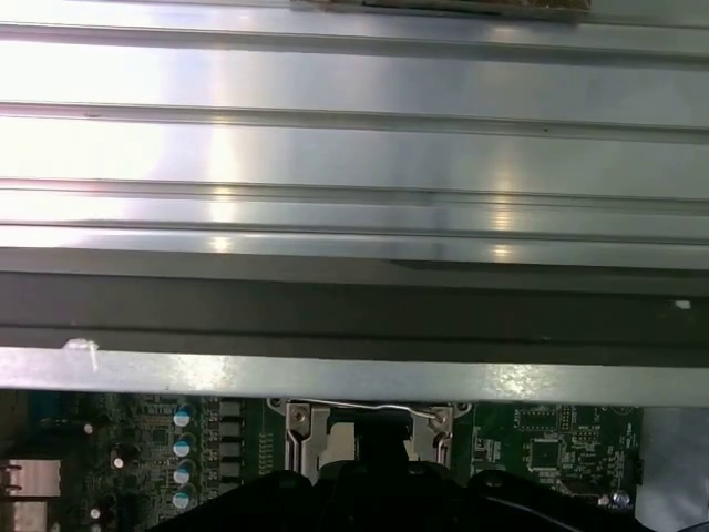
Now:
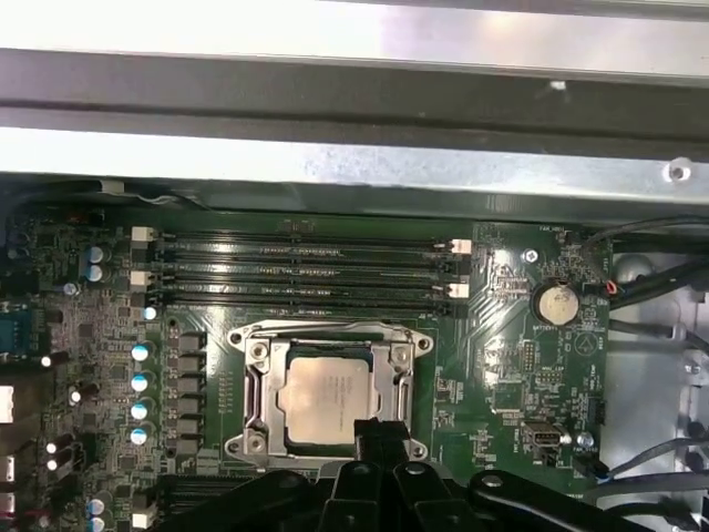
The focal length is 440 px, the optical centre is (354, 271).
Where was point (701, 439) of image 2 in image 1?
out of view
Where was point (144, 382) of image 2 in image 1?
[187, 448]
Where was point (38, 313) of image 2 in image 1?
hidden
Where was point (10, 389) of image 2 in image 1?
[57, 463]
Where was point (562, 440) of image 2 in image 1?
[600, 502]
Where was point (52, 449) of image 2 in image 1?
[96, 514]
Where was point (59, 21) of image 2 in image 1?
[91, 78]
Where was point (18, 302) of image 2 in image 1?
hidden
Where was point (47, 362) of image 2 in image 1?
[89, 430]
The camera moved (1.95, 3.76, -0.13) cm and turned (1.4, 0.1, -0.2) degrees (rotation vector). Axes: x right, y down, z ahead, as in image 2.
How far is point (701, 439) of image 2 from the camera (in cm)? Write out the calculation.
In image 1: out of view, so can't triangulate
Depth by eye ≈ 24.1 cm
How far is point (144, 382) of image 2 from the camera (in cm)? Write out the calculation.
In image 1: (187, 448)
Lens distortion: small
Without the rotation = (187, 448) rotated by (-1.4, -0.1, 0.2) degrees = (184, 460)
Shift in y = 460 - 382 = 78 px
Pixels from centre = 460 - 271 = 189 px
Depth = (focal length · move down - pixels from centre · move ahead) / shift = (440 · 3.76 - 189 · (-0.13)) / 78 = (1654.4 - (-24.57)) / 78 = 1678.97 / 78 = 21.5 cm
